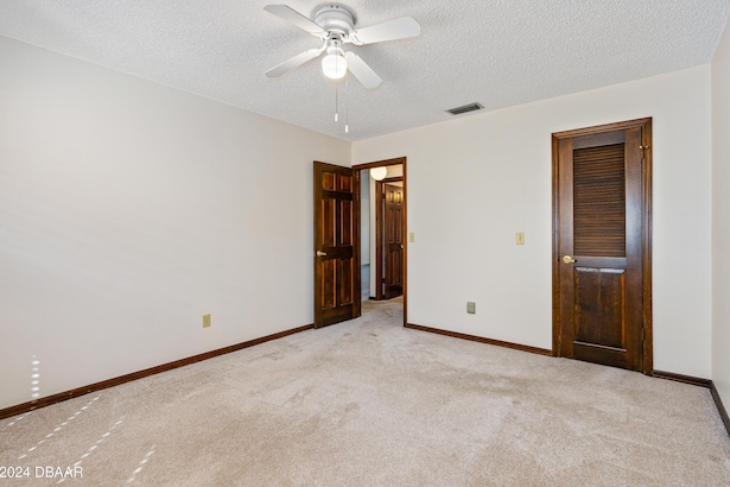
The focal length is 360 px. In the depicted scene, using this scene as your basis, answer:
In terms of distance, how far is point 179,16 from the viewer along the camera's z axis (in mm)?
2081

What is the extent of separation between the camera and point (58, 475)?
175cm

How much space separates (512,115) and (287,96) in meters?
2.20

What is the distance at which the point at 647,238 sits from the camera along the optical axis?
9.41 ft

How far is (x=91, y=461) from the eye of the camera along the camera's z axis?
6.09ft

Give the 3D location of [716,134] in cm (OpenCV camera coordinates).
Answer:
(244, -75, 247)

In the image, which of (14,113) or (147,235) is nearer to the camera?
(14,113)

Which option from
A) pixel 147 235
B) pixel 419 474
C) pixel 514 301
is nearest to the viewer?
pixel 419 474

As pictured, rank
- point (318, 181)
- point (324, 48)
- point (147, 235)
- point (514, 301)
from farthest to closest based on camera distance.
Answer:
point (318, 181), point (514, 301), point (147, 235), point (324, 48)

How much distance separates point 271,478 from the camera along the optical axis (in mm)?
1724

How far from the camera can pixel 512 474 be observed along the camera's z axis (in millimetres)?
1732

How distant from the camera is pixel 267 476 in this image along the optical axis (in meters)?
1.73

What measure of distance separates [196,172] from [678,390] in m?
4.25

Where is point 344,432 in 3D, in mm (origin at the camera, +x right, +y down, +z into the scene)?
(-116, 1099, 2094)

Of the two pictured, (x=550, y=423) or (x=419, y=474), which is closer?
(x=419, y=474)

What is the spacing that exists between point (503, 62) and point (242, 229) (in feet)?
9.08

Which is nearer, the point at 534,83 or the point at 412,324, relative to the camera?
the point at 534,83

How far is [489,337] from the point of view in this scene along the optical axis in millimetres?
3756

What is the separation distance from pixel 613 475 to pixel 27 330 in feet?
11.6

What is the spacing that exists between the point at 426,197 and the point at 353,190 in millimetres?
1101

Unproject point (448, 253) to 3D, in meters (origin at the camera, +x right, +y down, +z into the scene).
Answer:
(0.95, 0.11, 4.08)

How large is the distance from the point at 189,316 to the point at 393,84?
2.72 meters

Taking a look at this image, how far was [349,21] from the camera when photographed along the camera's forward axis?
208cm
